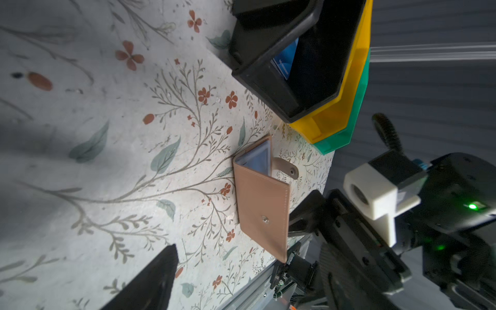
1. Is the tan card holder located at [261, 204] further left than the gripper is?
no
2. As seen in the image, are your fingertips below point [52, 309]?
no
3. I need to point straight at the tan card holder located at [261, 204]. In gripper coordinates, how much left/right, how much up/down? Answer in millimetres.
right 18 mm, down 47 mm
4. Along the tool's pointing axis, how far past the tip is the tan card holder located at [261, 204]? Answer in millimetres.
approx. 91 mm
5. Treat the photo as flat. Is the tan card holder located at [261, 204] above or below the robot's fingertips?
above
